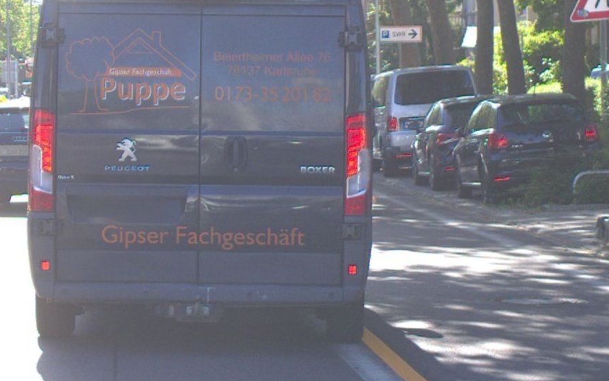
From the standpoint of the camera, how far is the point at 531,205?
32.0m

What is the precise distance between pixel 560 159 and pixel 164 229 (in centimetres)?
1869

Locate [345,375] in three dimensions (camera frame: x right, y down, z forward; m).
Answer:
(0.23, 1.02, 13.30)

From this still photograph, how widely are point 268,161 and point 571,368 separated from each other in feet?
7.02

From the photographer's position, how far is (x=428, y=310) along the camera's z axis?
57.0 ft

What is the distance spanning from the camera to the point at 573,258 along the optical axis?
22.5 metres

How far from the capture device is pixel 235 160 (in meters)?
13.5

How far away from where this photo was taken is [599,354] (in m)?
14.7

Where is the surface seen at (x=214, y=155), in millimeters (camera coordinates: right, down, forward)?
(-508, -193, 13474)

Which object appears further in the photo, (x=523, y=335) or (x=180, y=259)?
(x=523, y=335)

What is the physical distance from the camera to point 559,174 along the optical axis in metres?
30.8

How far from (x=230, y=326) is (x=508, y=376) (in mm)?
1583

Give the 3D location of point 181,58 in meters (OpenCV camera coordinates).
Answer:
(-0.69, -0.74, 13.46)

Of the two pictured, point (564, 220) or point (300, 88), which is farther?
point (564, 220)

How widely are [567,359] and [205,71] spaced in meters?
2.83

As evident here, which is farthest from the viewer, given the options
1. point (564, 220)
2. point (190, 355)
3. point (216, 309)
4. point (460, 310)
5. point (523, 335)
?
point (564, 220)

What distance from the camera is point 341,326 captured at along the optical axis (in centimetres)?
1424

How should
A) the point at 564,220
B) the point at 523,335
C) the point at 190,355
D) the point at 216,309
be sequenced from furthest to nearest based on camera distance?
the point at 564,220
the point at 523,335
the point at 190,355
the point at 216,309

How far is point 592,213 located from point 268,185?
16.2 metres

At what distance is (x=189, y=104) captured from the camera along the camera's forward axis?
44.2 ft

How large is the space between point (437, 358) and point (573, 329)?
7.25ft

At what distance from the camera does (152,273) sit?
1350 centimetres
